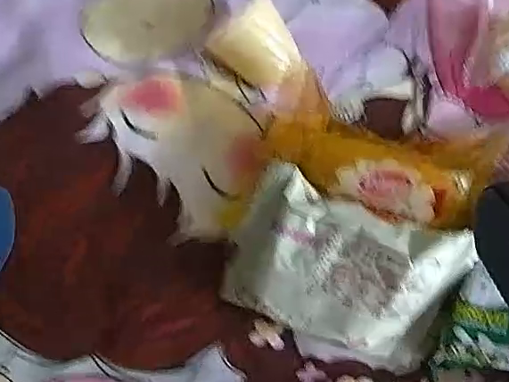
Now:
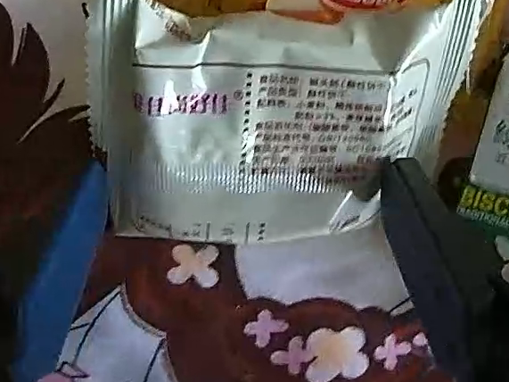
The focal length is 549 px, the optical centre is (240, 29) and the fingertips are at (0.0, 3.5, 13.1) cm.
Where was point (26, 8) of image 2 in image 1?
[167, 171]
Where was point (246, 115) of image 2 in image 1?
[327, 253]
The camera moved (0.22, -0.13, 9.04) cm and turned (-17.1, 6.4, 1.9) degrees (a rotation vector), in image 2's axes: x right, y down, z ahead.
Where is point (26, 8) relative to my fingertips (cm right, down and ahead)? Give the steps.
Same point in image 1: (167, 171)
Lens distortion: too large to triangulate
Depth ≈ 14.1 cm
Right of the camera ≈ -5.8 cm
Down from the camera ≈ -0.6 cm
From the fingertips = (right, down, depth) - fingertips = (-5.8, -0.6, 14.1) - (0.0, 3.5, 13.1) = (-5.8, -4.1, 1.0) cm
Between the fingers? no
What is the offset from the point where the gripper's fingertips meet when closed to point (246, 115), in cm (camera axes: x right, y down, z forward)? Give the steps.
Same point in image 1: (327, 253)
Lens distortion: too large to triangulate
Depth ≈ 10.6 cm
Right of the camera = (x - centre x) * depth / focal length = (246 - 240) * 10.6 / 549 = 0.1 cm
Down from the camera = (y - centre y) * depth / focal length = (115 - 29) * 10.6 / 549 = 1.7 cm
From the fingertips = (right, down, depth) - fingertips = (0.1, 1.7, 10.6) - (0.0, 3.5, 13.1) = (0.1, -1.8, -2.5) cm
Between the fingers? no
